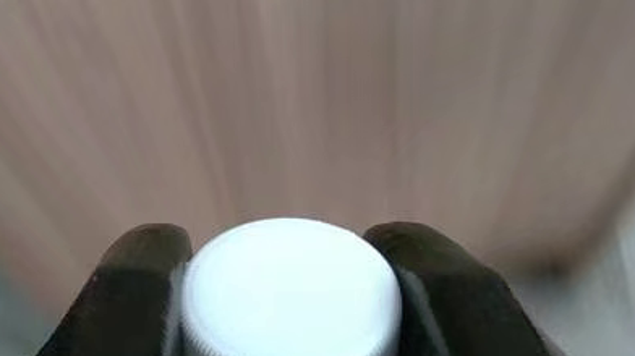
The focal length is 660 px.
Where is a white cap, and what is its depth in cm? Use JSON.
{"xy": [292, 301], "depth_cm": 7.9}
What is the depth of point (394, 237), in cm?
8.9
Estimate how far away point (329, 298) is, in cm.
7.9
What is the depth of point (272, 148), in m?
0.48
